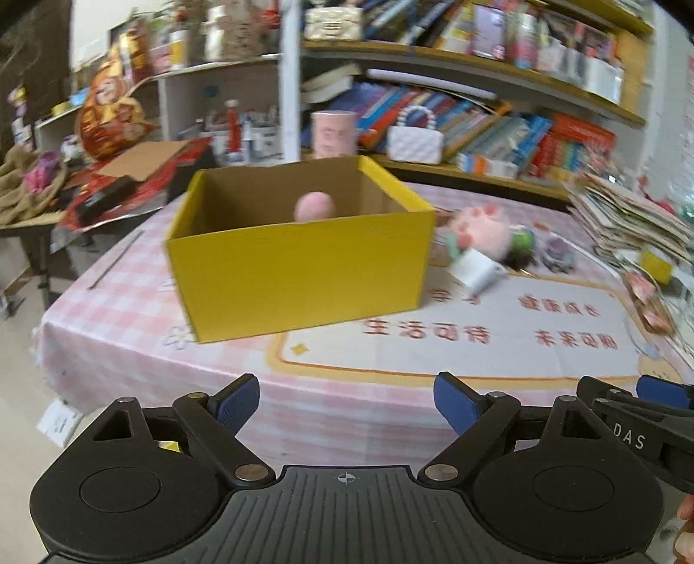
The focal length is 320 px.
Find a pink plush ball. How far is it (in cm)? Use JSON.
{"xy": [315, 208], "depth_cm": 37.7}
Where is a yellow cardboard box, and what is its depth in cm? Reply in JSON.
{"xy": [298, 277], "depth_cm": 28.3}
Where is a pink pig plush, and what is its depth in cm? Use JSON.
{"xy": [480, 232], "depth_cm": 40.3}
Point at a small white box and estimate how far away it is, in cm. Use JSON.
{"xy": [475, 269], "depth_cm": 36.5}
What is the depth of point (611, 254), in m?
0.509
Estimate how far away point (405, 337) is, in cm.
32.2
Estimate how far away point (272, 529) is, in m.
0.044
